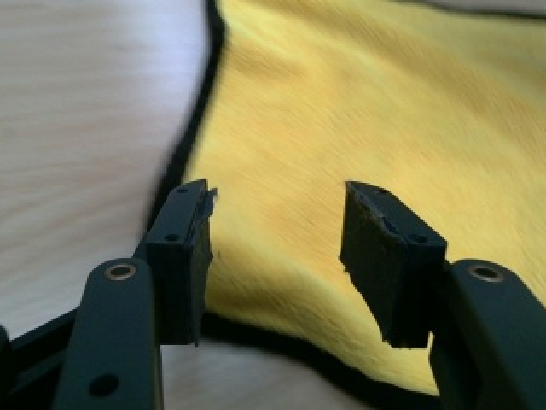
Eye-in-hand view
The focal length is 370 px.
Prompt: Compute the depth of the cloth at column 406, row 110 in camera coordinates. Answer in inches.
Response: The camera is 8 inches from the cloth at column 406, row 110.

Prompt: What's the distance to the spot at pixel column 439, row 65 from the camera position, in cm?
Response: About 24 centimetres.

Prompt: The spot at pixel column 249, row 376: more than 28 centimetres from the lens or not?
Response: No.

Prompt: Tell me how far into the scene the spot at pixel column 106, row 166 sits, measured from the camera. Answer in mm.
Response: Roughly 155 millimetres from the viewpoint.

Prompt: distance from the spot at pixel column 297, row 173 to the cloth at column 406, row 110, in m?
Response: Best guess: 0.09 metres.

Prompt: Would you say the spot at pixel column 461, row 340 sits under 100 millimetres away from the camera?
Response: Yes.

